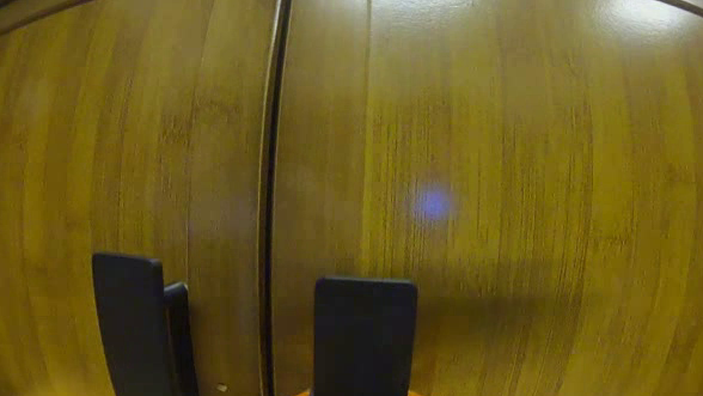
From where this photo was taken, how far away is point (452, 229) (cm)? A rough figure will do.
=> roughly 14 centimetres
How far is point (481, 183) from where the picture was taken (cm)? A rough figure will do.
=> roughly 14 centimetres
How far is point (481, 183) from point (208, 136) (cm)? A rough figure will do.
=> roughly 11 centimetres
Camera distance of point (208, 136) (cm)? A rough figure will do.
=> roughly 15 centimetres
